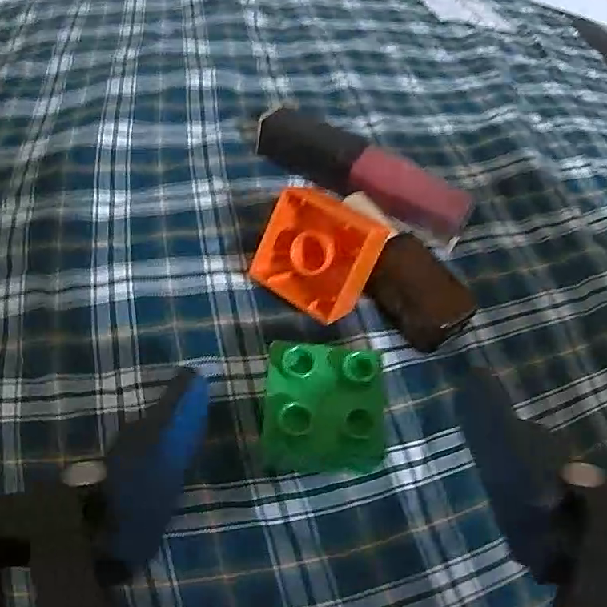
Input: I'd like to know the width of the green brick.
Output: 3.1 centimeters
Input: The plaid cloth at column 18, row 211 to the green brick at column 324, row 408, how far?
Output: 13.5 centimeters
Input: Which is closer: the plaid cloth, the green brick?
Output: the green brick
